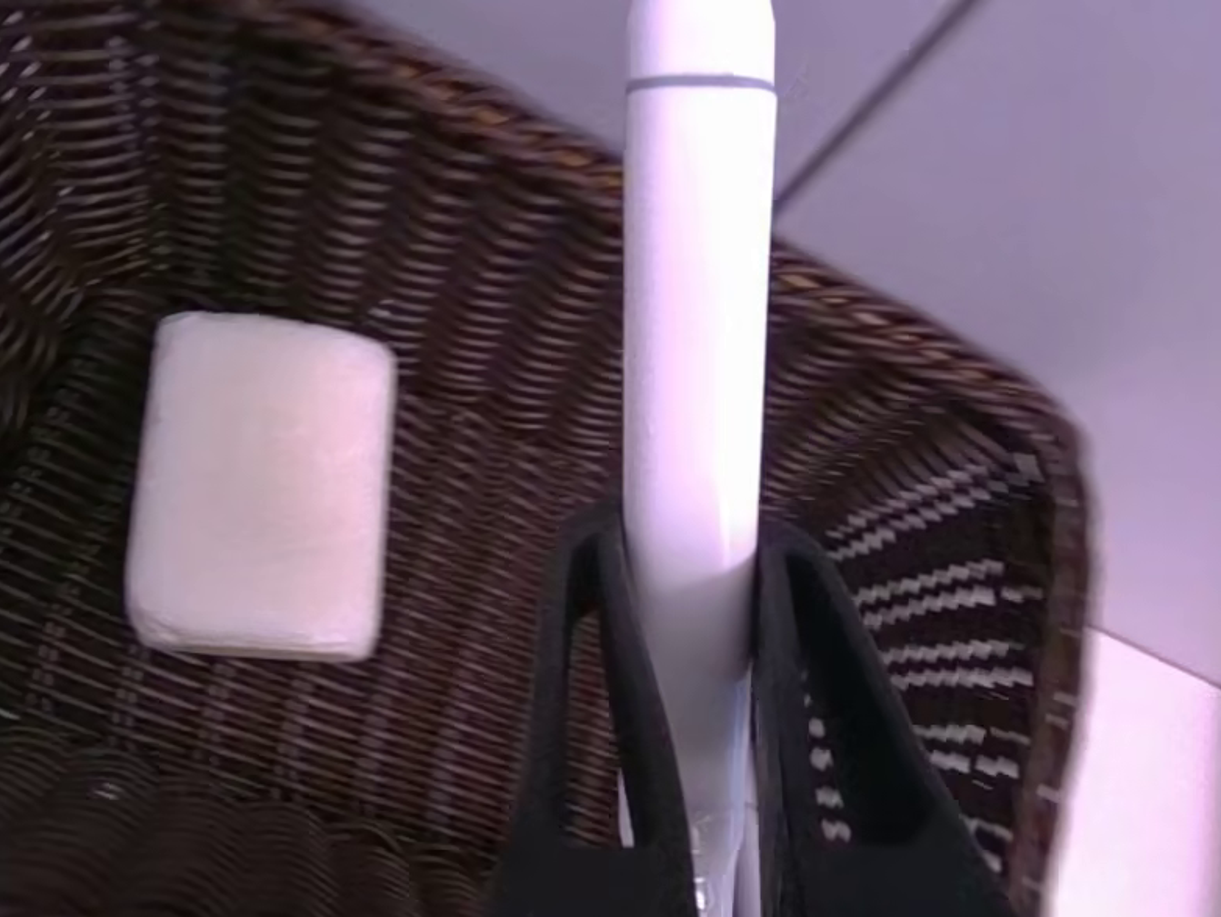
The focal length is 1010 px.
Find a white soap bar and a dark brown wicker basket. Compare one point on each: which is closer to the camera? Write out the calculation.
White soap bar: pixel (258, 520), depth ≈ 27.8 cm
Dark brown wicker basket: pixel (22, 817), depth ≈ 20.3 cm
Compare the depths: 20.3 < 27.8
Closer: dark brown wicker basket
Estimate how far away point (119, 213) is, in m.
0.262
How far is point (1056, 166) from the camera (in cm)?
21.5
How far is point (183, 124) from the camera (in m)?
0.241
